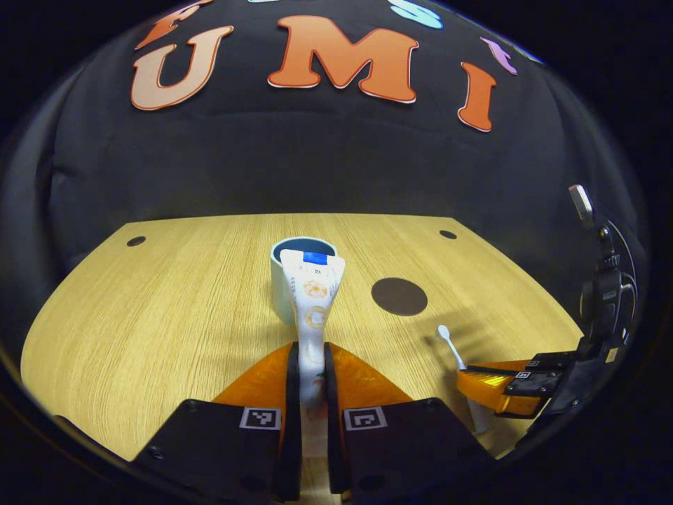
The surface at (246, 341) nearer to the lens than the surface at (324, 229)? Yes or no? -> Yes.
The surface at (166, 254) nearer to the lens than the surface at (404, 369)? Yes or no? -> No.
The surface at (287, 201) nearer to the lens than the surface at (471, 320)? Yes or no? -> No.
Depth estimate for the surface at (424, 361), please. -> About 26.0 cm.
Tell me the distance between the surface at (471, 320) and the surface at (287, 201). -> About 56.0 cm.
